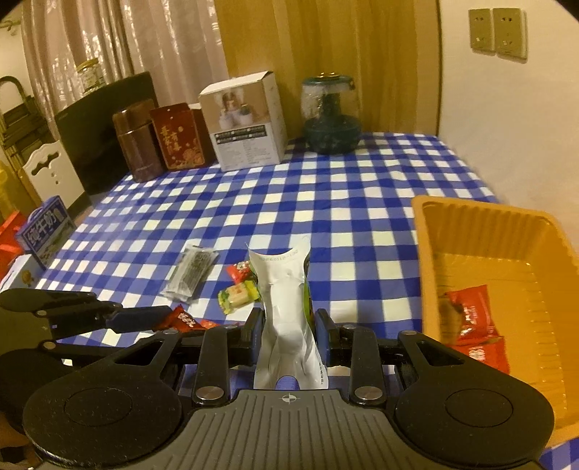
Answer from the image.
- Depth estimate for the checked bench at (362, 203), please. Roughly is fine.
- 0.40 m
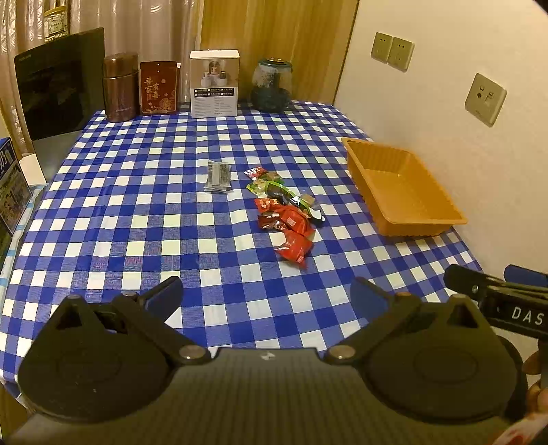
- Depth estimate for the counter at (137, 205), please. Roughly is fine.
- 0.40 m
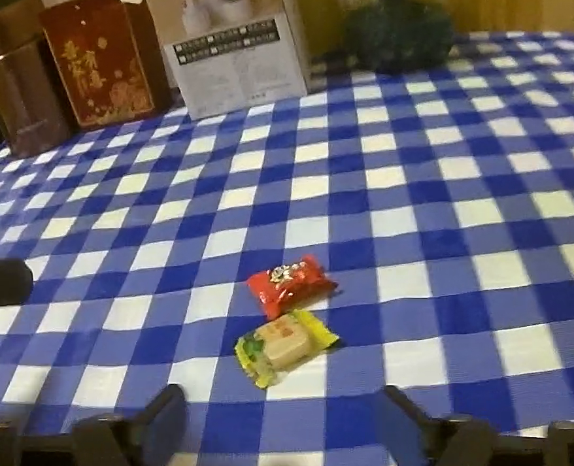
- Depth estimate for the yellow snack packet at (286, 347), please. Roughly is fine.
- 0.22 m
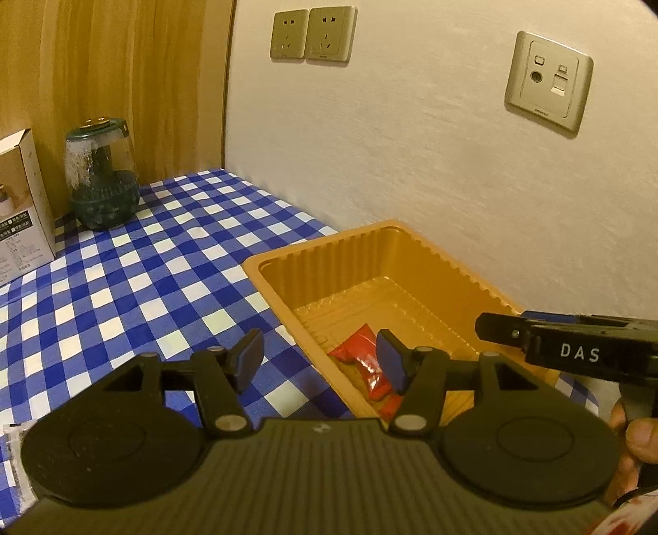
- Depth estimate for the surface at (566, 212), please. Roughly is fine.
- 0.24 m
